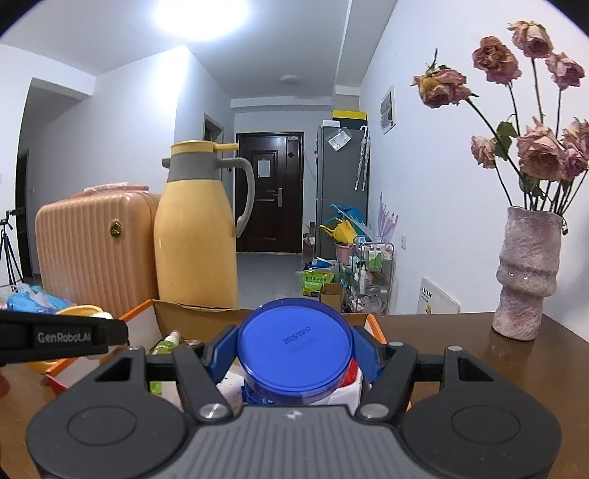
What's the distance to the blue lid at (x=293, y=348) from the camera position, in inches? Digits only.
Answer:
5.1
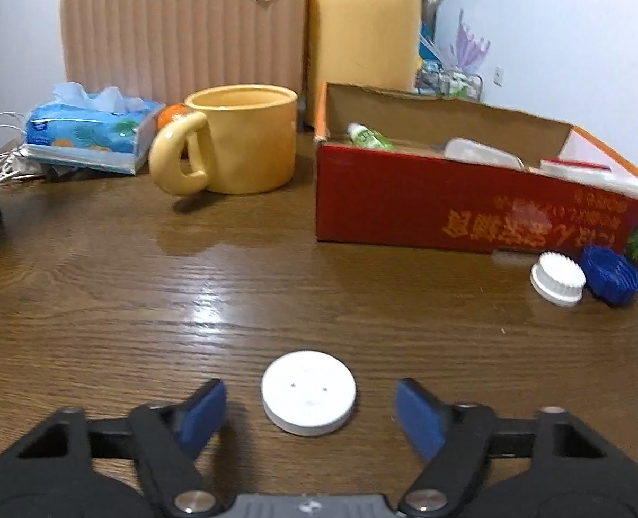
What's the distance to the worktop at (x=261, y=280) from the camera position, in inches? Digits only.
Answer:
9.3
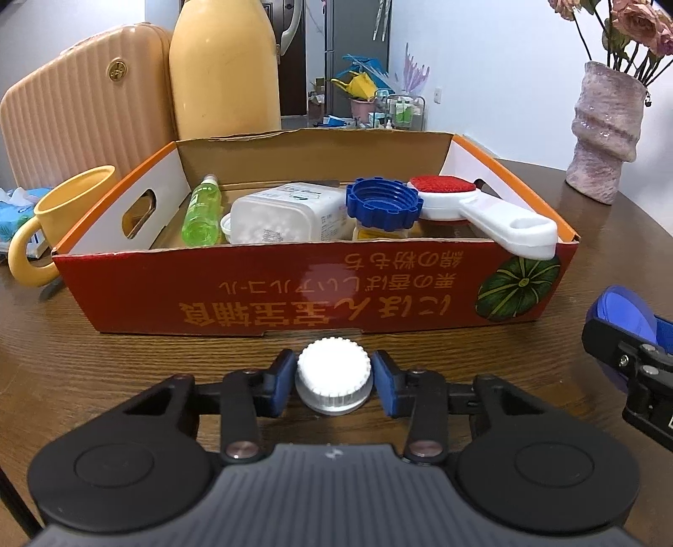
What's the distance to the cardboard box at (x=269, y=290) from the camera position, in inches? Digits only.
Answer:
6.1
